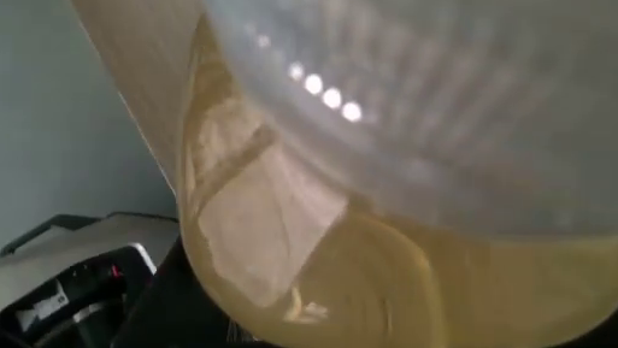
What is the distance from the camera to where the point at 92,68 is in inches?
46.69

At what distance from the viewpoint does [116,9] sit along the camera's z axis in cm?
37.8

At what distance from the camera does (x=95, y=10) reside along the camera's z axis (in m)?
0.376

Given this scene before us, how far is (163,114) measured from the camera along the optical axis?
33.7 centimetres

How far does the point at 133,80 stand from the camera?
0.349 meters

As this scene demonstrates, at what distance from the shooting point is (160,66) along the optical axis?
35.5cm
